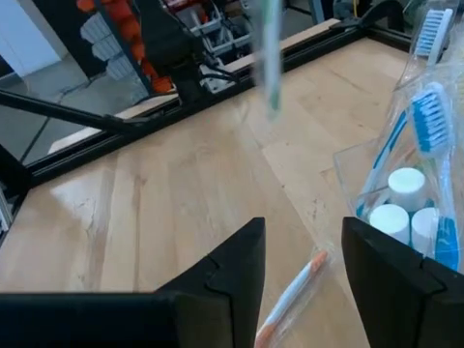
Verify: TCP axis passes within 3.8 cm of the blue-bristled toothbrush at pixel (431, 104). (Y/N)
N
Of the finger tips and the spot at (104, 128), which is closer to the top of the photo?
the spot at (104, 128)
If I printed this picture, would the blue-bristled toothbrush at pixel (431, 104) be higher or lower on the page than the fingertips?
higher
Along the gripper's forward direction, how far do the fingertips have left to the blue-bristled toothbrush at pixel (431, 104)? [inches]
1.9 in
